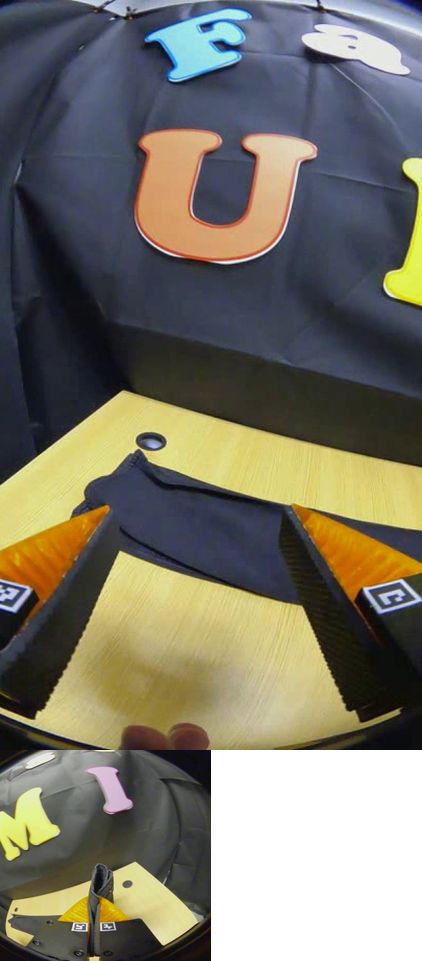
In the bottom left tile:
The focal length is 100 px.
Pixel (95, 860) sits 19.8 in from the camera.
The distance from the camera to pixel (166, 835) is 21.3 in.
The distance from the camera to pixel (155, 804) comes out to 17.2 in.
The real-world distance between pixel (146, 840) and pixel (144, 840) is approximately 0.9 in.
A string stretched from pixel (59, 816) to pixel (95, 860) would measure 12.3 in.
